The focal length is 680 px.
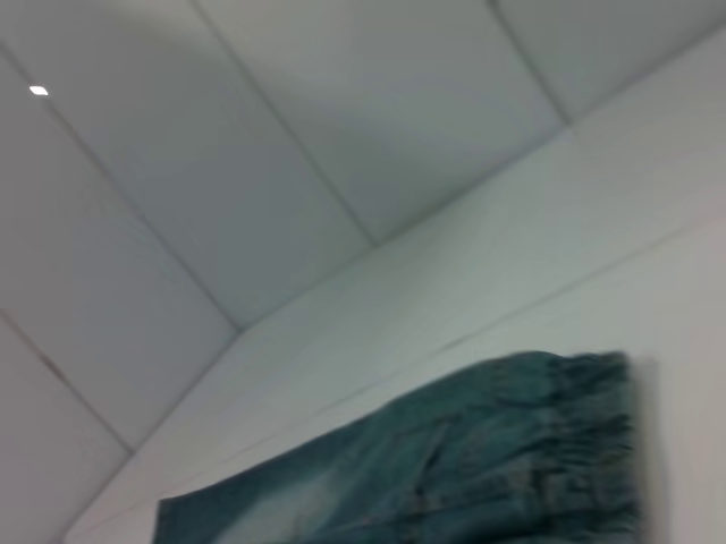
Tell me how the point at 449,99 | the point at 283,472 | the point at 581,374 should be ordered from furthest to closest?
1. the point at 449,99
2. the point at 283,472
3. the point at 581,374

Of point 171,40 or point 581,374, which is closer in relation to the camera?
point 581,374

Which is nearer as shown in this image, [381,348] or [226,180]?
[381,348]

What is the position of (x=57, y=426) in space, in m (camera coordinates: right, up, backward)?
(-0.477, -0.233, -1.061)

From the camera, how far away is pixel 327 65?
1.132 meters

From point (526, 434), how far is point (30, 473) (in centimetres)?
86.8

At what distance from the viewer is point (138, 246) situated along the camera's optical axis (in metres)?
1.328

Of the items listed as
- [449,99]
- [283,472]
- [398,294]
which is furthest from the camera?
[449,99]

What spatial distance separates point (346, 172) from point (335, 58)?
19.5cm

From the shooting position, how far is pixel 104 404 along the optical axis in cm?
113.6

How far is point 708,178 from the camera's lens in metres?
0.572

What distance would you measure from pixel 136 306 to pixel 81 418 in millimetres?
243

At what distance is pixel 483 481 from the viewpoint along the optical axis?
0.347 meters

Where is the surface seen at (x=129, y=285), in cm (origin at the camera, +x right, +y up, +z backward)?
(-44.2, -1.9, -127.7)

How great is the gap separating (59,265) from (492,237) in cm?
76.3

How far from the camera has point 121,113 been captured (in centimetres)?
128.6

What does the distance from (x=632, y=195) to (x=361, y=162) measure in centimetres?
61.3

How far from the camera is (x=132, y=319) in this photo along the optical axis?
1247mm

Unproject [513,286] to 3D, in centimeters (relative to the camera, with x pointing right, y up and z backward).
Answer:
(13.7, -1.1, -65.3)

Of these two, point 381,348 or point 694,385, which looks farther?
point 381,348

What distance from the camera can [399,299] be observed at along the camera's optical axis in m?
0.877

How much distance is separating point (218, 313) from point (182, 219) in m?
0.205

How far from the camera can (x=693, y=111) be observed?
0.742 meters
